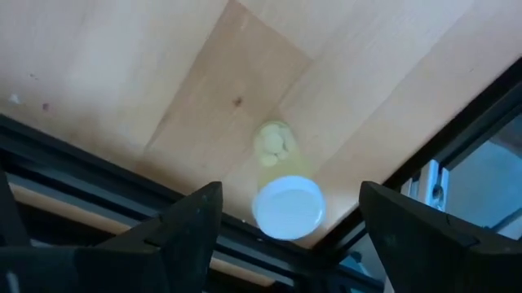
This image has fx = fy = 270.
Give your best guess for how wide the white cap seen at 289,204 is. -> I'd put it at 2.7 cm.
